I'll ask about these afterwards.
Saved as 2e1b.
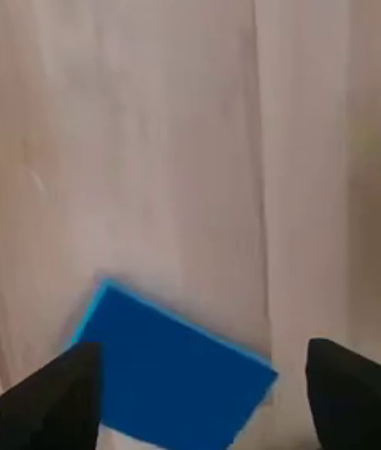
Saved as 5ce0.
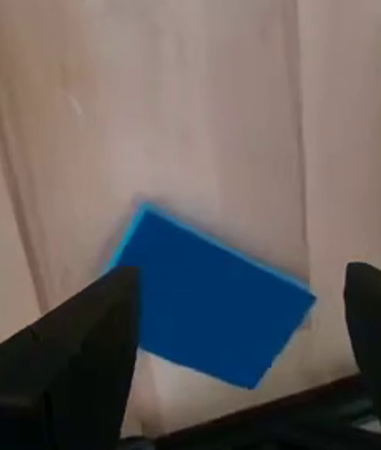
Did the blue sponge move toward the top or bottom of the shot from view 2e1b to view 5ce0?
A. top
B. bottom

A. top

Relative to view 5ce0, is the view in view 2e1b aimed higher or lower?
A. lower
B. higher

B. higher

